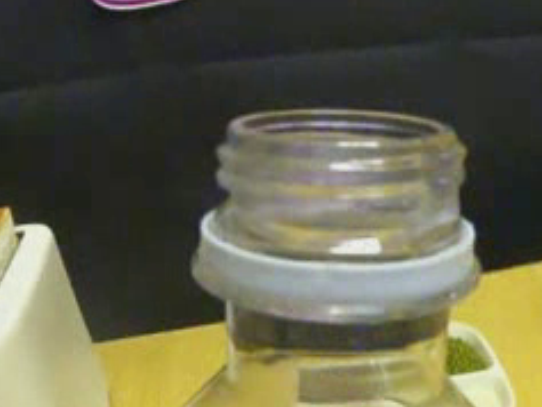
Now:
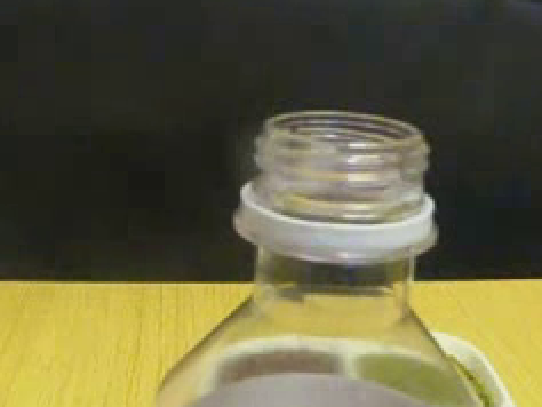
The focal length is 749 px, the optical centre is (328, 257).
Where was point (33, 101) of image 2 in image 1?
[122, 195]
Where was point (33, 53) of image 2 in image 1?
[113, 160]
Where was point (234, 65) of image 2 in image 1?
hidden
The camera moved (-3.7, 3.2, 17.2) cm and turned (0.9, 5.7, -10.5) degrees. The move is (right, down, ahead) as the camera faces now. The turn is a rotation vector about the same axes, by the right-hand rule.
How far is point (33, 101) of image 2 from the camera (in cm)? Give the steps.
Same point in image 1: (122, 195)
Lens distortion: too large to triangulate
Depth ≈ 50.9 cm
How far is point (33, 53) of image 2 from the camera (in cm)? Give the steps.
Same point in image 1: (113, 160)
Lens distortion: too large to triangulate
Depth ≈ 49.5 cm
